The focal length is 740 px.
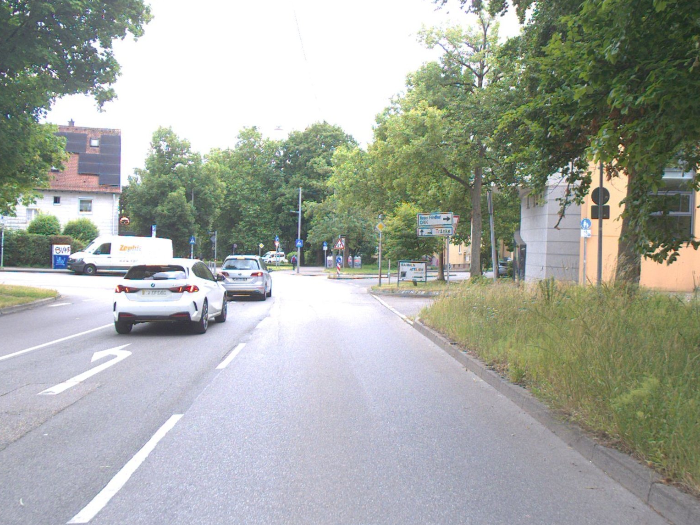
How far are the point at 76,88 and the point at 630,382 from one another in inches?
727

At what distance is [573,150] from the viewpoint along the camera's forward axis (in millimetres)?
8837

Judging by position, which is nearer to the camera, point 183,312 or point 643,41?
point 643,41

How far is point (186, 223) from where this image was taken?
68.6 metres

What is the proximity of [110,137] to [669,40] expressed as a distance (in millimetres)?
66359

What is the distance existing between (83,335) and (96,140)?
55681mm

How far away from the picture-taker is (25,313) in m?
20.5

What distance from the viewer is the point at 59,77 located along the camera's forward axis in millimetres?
20545

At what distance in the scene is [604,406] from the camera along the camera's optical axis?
5935 millimetres

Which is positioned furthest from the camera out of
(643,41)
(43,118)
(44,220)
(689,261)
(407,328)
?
(44,220)

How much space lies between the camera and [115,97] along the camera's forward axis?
21486 mm

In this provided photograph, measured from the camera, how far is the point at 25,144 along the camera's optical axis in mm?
21635

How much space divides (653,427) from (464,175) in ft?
93.7

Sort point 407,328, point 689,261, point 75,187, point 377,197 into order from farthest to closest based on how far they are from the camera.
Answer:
point 75,187 → point 377,197 → point 407,328 → point 689,261

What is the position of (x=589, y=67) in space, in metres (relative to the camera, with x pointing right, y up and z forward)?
(2.02, 1.57, 6.25)

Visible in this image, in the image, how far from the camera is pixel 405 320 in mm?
18751

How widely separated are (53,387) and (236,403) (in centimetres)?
251

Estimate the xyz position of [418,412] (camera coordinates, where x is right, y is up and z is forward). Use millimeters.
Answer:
(699, -1468, 7600)

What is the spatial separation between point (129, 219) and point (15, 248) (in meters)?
26.4

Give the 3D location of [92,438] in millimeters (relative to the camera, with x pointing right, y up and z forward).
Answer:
(-2224, -1451, 6406)

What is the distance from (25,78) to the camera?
2174 cm

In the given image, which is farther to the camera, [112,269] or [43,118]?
[112,269]

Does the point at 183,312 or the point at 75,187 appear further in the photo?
the point at 75,187
